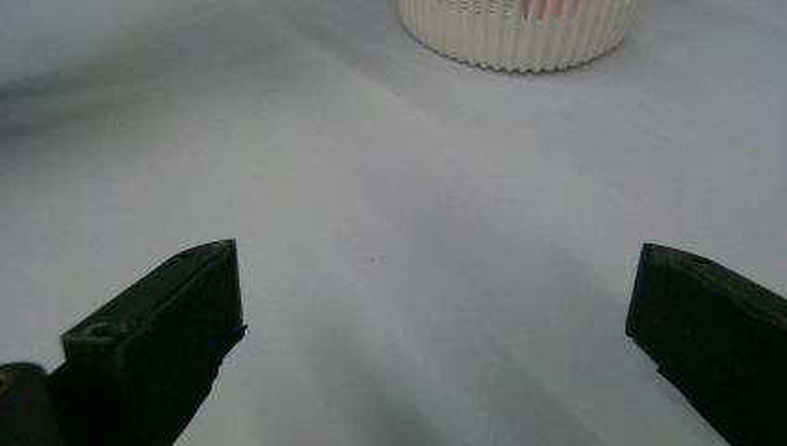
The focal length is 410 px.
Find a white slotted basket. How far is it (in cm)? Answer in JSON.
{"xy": [503, 34], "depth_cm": 20.7}
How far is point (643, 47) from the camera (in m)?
0.23
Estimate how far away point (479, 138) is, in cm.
19.6
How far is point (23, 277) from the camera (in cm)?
17.2
